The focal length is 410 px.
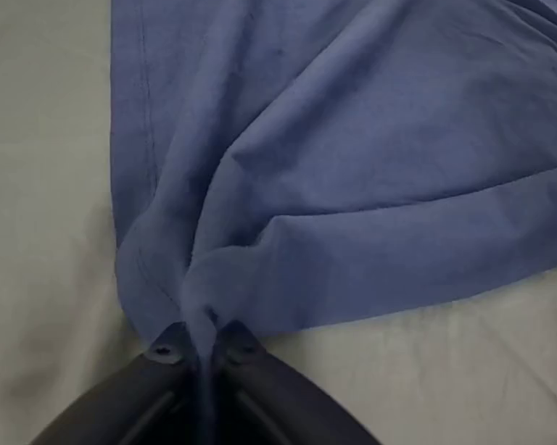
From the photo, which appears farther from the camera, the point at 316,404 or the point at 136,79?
the point at 136,79

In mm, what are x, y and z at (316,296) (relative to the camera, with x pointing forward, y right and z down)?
(162, 15, 29)

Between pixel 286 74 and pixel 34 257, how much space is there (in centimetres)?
15.4

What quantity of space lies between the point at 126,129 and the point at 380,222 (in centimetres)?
12.4

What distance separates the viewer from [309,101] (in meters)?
0.196

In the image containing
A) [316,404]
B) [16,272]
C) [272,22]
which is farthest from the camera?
[272,22]

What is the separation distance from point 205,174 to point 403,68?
14.1 centimetres

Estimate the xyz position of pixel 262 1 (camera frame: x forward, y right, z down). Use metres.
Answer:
(0.232, -0.006, -0.138)

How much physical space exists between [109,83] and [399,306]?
0.176 m

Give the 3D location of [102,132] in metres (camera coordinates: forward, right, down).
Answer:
(0.176, -0.082, -0.041)

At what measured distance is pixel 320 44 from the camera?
225 mm

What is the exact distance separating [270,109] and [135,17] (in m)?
0.112

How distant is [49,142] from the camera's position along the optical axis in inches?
6.60

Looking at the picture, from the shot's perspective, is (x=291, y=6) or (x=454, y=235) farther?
(x=291, y=6)

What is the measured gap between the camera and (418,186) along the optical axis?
0.198m

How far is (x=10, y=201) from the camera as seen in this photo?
152 mm

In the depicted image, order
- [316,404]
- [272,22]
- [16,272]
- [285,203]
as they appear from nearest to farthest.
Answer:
1. [316,404]
2. [16,272]
3. [285,203]
4. [272,22]

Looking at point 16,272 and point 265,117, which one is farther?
point 265,117

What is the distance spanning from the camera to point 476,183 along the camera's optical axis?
0.674 ft

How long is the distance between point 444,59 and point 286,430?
0.798ft

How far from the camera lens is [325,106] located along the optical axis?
0.662ft

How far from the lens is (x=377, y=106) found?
0.213m

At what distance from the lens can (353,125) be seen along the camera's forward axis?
20.4cm
